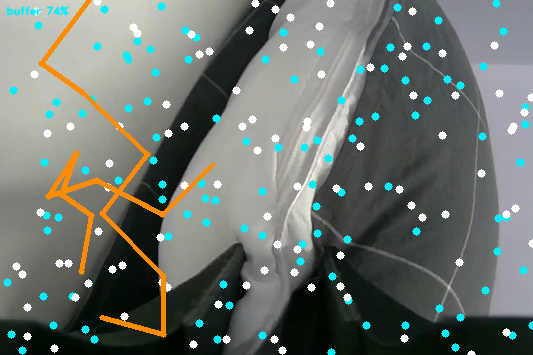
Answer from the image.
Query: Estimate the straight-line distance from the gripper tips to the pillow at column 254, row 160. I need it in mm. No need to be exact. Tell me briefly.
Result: approx 38 mm
